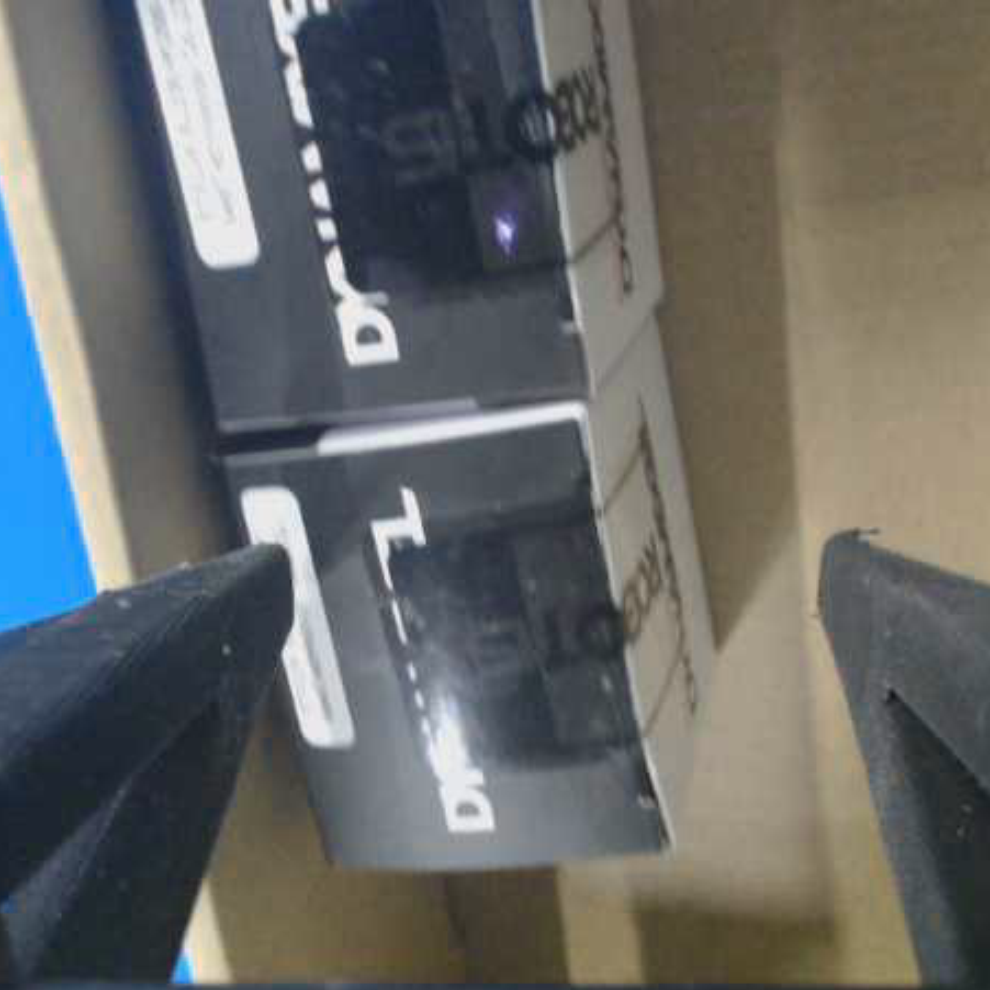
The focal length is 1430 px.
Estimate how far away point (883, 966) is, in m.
0.24
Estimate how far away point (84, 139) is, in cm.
16.2
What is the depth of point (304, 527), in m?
0.18
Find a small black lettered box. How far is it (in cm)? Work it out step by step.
Location: (501, 642)
Edges: (446, 417), (559, 859)
Size in the image = sqrt((559 - 446)**2 + (859 - 417)**2) = 456 px
Real size ~ 5.9 cm
Distance = focal length * real size / size in the image = 1430 * 5.9 / 456 = 18.5 cm
